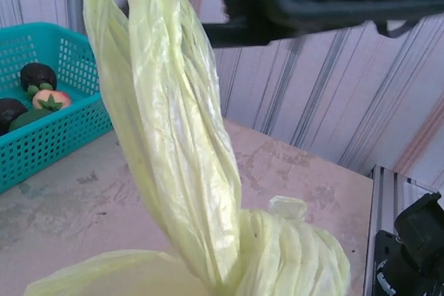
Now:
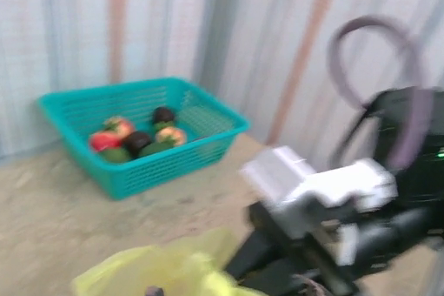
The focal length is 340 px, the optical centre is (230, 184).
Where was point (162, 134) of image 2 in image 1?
[37, 98]
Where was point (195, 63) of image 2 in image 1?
[66, 3]
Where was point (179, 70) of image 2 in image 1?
[46, 15]
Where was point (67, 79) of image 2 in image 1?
out of view
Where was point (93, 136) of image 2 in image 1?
out of view
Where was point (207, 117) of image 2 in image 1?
[96, 70]
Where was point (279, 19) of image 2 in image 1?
out of view
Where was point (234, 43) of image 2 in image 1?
out of view
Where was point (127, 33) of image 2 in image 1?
out of view
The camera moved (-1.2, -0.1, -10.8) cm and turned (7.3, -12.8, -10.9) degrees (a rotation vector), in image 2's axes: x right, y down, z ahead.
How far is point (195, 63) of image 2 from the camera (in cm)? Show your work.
Same point in image 1: (66, 3)
Lens distortion: small
Corrected for the turn = (66, 3) rotated by (-7.3, 12.8, 10.9) degrees = (186, 47)
Parallax in y = 47 - 63 = -16 px
Pixels from centre = 47 - 184 = -137 px
Depth = (focal length * move down - pixels from centre * move ahead) / parallax = (340 * (-0.1) - (-137) * (-10.8)) / (-16) = (-34 - 1479.6) / (-16) = -1513.6 / (-16) = 94.6 cm
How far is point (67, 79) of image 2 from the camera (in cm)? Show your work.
Same point in image 1: out of view, so can't triangulate
Depth by eye ≈ 67.3 cm
